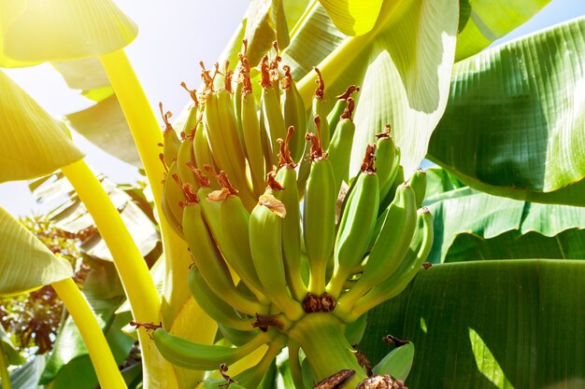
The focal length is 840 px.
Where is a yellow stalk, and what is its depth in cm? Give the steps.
Position in the image: (153, 171)
Endpoints: (122, 50), (176, 383)
Size in the image = √((176 - 122)² + (383 - 50)²) = 337 px
Physical size ≈ 40.3 cm
Depth = focal length × physical size / size in the image = 840 × 40.3 / 337 = 100.5 cm
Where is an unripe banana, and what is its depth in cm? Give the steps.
Position in the image: (320, 214)
Endpoints: (318, 117), (318, 294)
Size in the image = 294 - 117 = 177 px
Physical size ≈ 16.3 cm
Depth = focal length × physical size / size in the image = 840 × 16.3 / 177 = 77.4 cm
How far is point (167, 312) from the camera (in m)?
0.931
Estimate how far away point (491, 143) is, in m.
1.035
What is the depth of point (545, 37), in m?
1.086
